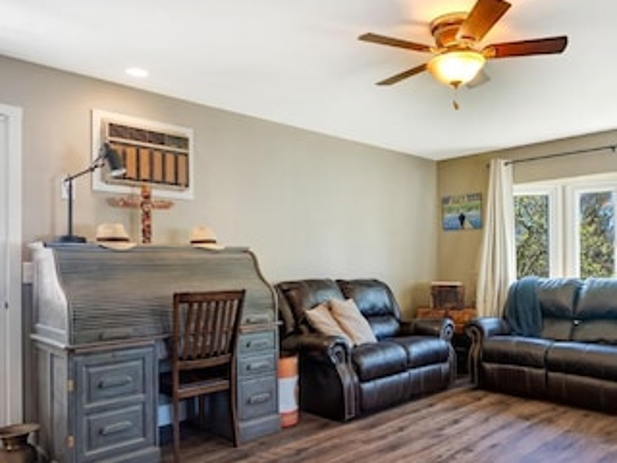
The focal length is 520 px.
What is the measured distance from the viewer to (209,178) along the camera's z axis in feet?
13.8

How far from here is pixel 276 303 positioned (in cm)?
379

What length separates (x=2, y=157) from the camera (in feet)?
10.8

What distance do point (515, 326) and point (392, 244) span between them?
1598mm

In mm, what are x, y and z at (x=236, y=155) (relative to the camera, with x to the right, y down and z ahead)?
(-569, -610, 4399)

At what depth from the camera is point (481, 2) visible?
2187mm

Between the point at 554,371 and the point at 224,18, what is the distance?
3.48 meters

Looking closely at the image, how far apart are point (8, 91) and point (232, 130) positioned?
156cm

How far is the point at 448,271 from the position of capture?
6.03 m

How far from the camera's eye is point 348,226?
17.2ft

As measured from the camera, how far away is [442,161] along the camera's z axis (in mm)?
6211

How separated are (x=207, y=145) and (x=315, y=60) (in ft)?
4.26

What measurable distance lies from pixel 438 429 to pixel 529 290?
202cm

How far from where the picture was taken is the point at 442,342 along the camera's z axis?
444 cm

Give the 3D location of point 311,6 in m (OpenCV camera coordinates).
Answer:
(0.03, -1.09, 2.63)

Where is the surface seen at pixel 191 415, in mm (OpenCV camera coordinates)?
(-842, 1369, 3801)

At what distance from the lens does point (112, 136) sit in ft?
12.2

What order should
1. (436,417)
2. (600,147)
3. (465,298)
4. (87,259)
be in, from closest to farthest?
(87,259), (436,417), (600,147), (465,298)

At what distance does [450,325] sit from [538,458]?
73.9 inches

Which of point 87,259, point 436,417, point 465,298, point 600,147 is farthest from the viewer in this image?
point 465,298

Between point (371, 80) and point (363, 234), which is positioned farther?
point (363, 234)

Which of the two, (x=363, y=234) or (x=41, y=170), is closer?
(x=41, y=170)

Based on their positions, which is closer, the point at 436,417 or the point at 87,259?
the point at 87,259
